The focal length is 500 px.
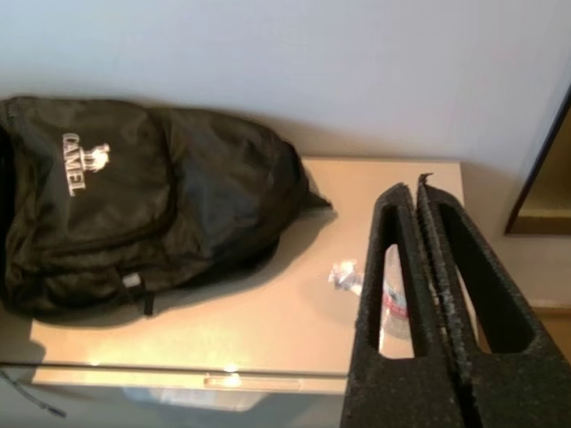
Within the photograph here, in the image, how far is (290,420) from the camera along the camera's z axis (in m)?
0.771

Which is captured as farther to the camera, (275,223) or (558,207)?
(558,207)

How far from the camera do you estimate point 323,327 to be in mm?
682

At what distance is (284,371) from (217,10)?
1.531 feet

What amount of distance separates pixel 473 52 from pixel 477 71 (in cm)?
3.3

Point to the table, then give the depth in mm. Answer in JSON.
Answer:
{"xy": [280, 310], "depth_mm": 701}

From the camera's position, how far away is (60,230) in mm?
682

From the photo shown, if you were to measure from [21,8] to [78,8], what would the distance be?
73 mm

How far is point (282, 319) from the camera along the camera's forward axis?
2.279 ft

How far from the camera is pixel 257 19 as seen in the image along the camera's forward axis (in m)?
0.637

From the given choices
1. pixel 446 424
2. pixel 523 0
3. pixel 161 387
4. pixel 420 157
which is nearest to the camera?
pixel 446 424

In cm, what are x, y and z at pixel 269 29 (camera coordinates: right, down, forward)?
(-1.8, -23.5, 64.6)

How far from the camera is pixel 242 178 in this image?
27.08 inches

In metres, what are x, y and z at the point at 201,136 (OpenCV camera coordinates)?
(-0.117, -0.110, 0.739)

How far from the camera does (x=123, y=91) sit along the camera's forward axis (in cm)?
77.3

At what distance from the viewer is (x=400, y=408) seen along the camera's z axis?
72 millimetres

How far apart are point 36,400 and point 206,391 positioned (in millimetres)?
285

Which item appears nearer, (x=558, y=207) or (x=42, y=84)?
(x=42, y=84)
